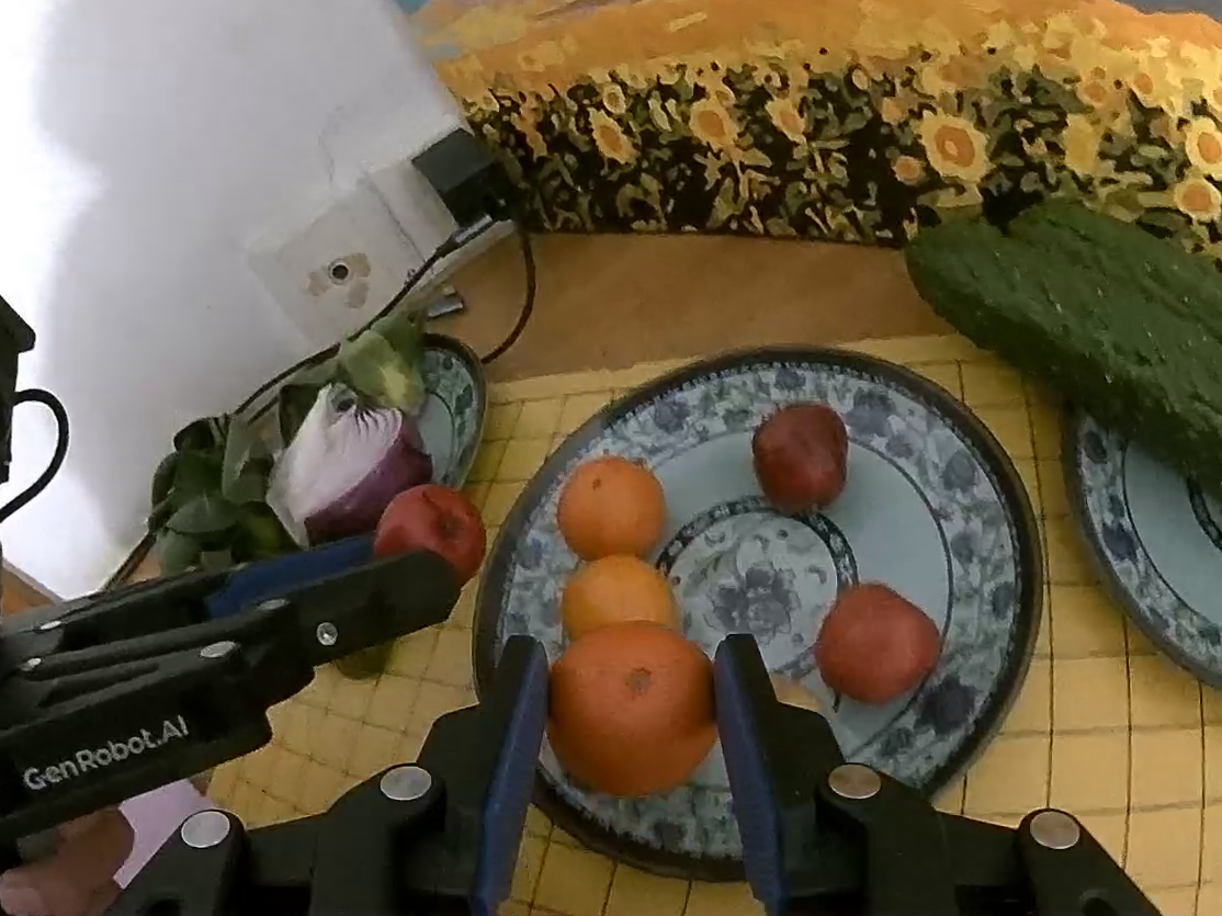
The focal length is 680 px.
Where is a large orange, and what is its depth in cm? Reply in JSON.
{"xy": [630, 692], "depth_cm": 11.6}
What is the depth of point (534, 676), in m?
0.106
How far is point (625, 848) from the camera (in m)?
0.157
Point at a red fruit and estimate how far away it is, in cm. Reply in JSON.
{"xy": [434, 519], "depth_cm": 16.9}
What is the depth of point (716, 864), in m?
0.147
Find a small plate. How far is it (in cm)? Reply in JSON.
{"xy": [935, 519], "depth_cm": 18.8}
